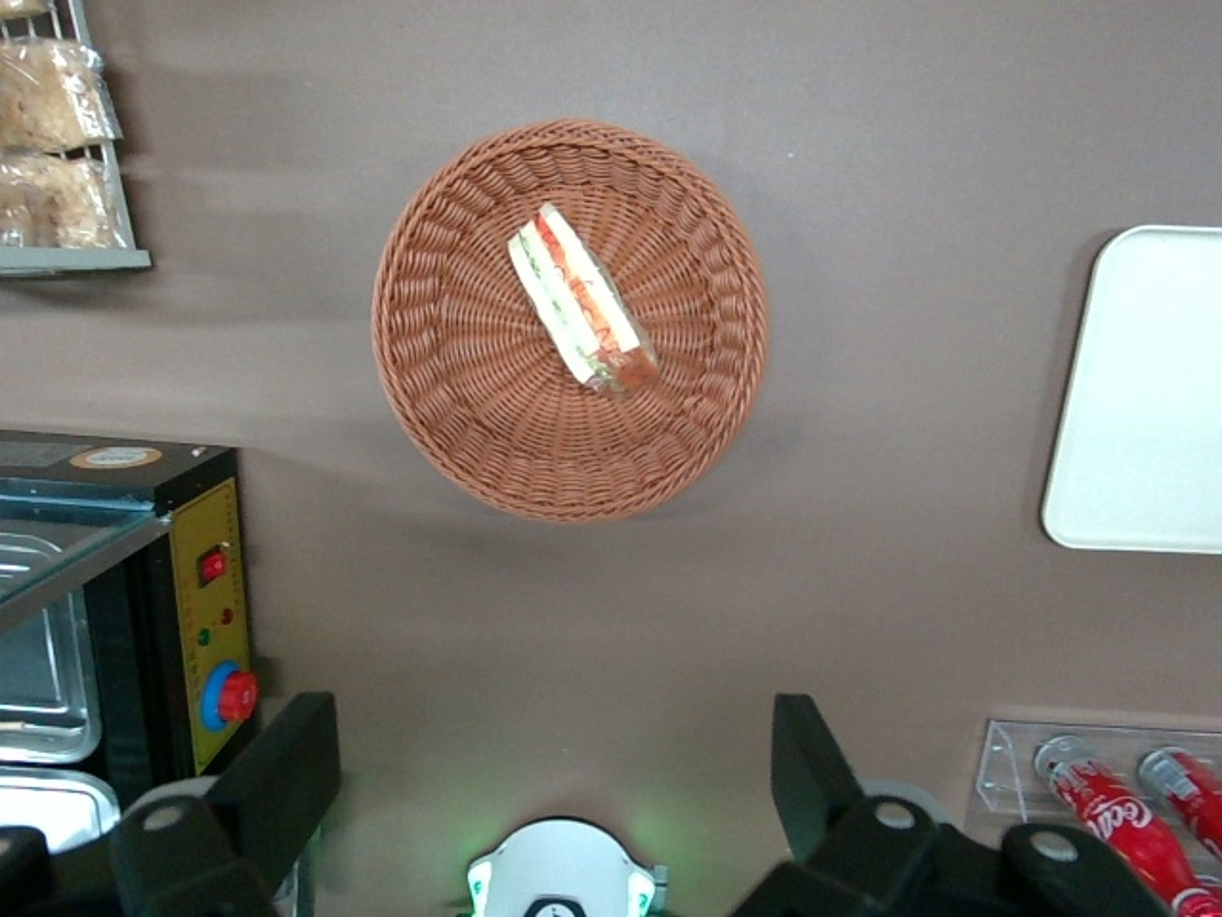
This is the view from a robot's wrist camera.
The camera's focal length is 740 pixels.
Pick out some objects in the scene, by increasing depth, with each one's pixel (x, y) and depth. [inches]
1. wrapped sandwich: [594, 335], 18.9 in
2. bagged bread: [54, 98], 20.4 in
3. black yellow oven: [125, 633], 21.0 in
4. bagged bread: [75, 209], 21.2 in
5. metal tray: [48, 696], 23.1 in
6. metal tray: [71, 809], 23.4 in
7. round wicker basket: [468, 369], 23.6 in
8. metal tray: [1138, 451], 24.2 in
9. red soda bottle: [1095, 793], 24.5 in
10. clear plastic bin: [1009, 791], 28.0 in

